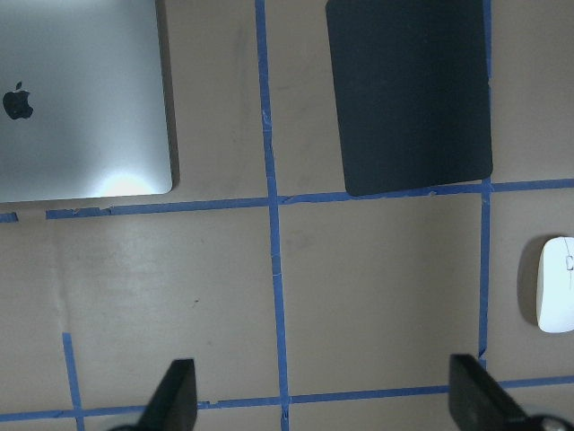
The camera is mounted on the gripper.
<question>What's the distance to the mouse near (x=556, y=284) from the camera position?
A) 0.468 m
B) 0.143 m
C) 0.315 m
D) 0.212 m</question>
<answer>A)</answer>
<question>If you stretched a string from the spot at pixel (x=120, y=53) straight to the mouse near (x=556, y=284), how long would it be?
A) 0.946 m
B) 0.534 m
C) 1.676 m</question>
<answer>B)</answer>
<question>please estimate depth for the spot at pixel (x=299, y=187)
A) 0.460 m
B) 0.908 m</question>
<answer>A)</answer>
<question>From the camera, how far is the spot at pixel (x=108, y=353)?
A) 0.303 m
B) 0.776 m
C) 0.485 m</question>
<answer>C)</answer>
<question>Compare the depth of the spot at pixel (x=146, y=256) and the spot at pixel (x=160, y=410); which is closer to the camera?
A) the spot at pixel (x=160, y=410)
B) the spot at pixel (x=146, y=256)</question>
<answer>A)</answer>
